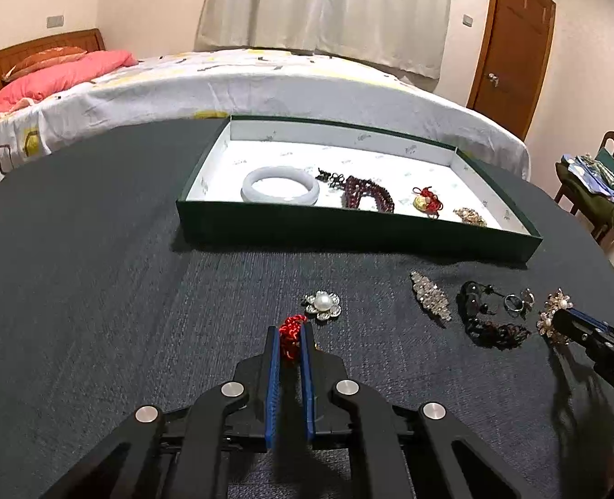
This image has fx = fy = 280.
[request] Which has the lower depth value, the bed near (241, 83) or the green box near (332, 233)?
[reply] The green box.
[request] Which has the lower depth value, the pearl flower brooch near (322, 305) or pixel (263, 467)?
[reply] Pixel (263, 467).
[request] Which has the lower depth value, pixel (438, 93) or the rhinestone clip near (430, 295)?
[reply] The rhinestone clip near (430, 295).
[request] Which has the lower depth value, pixel (250, 240) or pixel (157, 198)?
[reply] Pixel (250, 240).
